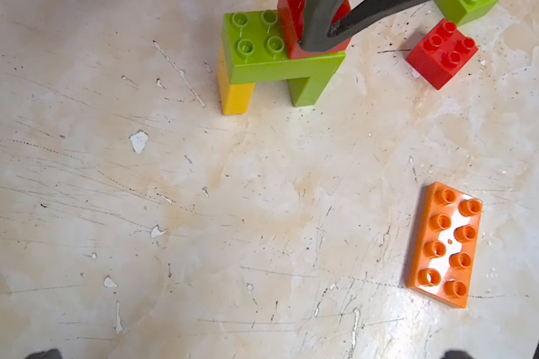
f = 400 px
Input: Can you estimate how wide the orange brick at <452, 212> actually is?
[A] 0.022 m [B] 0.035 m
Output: B
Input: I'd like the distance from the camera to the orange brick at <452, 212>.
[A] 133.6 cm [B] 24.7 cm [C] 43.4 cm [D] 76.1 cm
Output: B
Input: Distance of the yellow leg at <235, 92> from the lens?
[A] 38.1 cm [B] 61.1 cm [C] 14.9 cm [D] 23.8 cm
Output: D
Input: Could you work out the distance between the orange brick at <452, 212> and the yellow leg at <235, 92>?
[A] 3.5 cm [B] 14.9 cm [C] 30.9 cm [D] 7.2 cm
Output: B
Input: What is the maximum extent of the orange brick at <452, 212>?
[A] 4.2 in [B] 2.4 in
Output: B
